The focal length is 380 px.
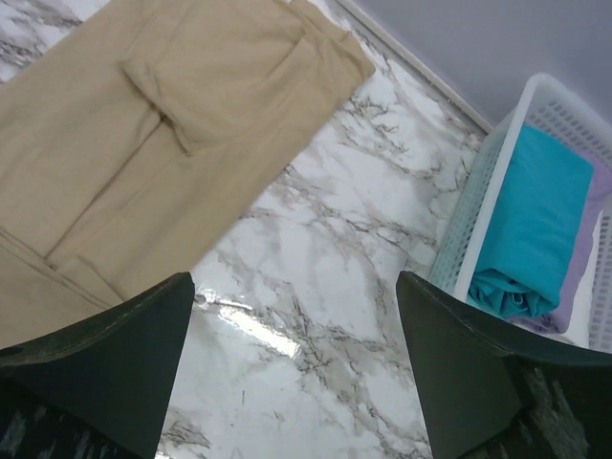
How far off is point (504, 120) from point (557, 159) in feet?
0.29

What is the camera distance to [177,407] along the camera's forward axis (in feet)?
1.08

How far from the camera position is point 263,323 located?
0.37 metres

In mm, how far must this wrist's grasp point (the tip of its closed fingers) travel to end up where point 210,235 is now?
236

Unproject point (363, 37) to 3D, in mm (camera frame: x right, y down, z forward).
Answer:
(72, -254, 489)

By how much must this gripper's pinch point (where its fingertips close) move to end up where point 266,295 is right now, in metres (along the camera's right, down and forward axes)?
(-0.037, 0.045, 0.229)

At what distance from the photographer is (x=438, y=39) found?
0.49 m

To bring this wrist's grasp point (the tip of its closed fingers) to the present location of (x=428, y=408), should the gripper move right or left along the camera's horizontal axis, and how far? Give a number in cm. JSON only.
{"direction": "right", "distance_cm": 4.3}

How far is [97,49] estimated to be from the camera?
1.183 feet

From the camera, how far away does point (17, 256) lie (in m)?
0.30

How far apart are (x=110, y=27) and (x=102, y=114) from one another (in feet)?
0.31

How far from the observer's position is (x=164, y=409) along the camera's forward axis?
0.12 m

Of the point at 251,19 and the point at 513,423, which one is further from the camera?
the point at 251,19

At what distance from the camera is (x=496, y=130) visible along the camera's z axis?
0.49 m

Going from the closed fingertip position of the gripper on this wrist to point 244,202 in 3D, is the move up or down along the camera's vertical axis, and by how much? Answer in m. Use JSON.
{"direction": "up", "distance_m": 0.050}

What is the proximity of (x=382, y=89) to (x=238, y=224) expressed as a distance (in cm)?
26.3

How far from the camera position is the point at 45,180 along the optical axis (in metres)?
0.32

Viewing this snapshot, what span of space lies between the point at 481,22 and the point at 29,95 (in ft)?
1.60

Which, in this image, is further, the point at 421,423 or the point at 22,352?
the point at 421,423

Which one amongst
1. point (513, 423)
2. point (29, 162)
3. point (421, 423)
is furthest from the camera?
point (421, 423)

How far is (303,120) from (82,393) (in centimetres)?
38.9

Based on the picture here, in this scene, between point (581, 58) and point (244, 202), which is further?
point (581, 58)

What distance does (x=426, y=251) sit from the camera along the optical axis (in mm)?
462

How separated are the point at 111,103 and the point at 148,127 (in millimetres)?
41

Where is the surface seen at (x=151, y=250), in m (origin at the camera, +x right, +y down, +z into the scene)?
(-0.144, 0.017, 0.343)

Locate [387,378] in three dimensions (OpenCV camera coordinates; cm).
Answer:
(8.7, 16.1, 41.0)

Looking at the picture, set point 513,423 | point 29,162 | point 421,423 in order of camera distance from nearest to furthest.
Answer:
1. point 513,423
2. point 29,162
3. point 421,423
